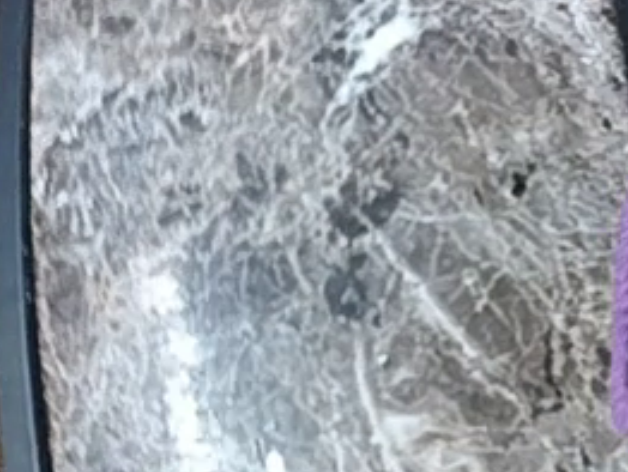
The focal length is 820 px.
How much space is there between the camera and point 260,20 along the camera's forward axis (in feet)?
0.600

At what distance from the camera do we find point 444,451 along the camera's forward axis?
130mm

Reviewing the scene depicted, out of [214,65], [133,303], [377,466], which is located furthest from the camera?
[214,65]

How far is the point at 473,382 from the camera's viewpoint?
134 mm

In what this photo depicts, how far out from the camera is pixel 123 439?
142 mm

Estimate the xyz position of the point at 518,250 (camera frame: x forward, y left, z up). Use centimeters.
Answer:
(14.4, -3.7, -0.3)

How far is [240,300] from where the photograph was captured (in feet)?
0.494

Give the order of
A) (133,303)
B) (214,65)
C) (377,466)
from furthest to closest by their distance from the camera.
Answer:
(214,65) → (133,303) → (377,466)

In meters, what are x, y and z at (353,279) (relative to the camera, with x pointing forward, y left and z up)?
(0.148, -0.007, -0.008)

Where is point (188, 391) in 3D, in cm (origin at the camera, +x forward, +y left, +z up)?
(14.4, 2.3, -2.7)

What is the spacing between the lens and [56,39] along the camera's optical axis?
194mm

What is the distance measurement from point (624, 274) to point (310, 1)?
9.6 centimetres

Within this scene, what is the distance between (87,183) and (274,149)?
0.135 ft

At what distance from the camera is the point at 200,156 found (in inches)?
6.61

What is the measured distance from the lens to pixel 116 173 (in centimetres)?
17.0

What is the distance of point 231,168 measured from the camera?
0.540ft

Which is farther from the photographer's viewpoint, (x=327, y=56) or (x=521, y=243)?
(x=327, y=56)

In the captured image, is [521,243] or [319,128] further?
[319,128]

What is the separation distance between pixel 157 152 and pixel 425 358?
72 millimetres

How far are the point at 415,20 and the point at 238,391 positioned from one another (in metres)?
0.088

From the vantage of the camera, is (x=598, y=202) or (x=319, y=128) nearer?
(x=598, y=202)
